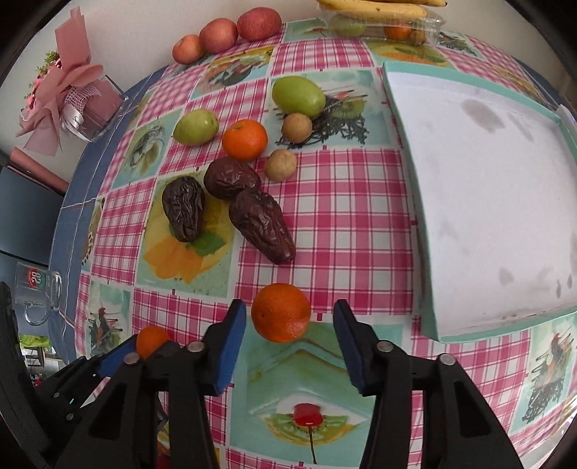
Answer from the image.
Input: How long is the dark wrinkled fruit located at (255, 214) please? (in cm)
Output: Approximately 5.2 cm
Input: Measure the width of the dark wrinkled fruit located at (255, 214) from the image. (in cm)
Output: Approximately 2.8 cm
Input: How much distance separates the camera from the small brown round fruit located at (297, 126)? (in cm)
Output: Approximately 15.2 cm
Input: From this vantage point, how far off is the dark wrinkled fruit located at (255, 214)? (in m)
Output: Approximately 0.132 m
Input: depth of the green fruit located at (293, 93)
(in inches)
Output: Approximately 5.9 in
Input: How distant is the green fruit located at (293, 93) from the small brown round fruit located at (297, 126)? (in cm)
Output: Approximately 3.4 cm
